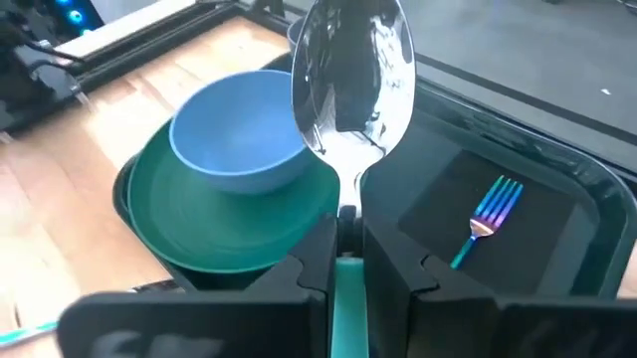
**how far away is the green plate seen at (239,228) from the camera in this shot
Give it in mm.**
328

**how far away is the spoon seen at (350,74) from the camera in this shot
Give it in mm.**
105

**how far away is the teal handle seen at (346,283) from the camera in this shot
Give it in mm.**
94

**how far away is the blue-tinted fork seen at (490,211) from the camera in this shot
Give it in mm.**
322

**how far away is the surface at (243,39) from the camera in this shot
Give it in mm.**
574

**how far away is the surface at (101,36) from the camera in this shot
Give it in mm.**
604

